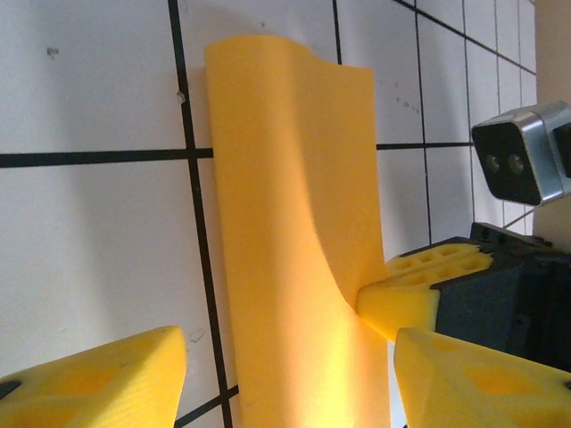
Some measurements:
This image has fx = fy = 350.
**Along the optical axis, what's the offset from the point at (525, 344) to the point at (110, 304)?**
Close to -3.8 cm.

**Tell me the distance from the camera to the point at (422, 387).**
Close to 7.7 cm.

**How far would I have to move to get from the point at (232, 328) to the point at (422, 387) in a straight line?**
The distance is about 8.7 cm.

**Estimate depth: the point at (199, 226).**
Depth: 13.7 cm.

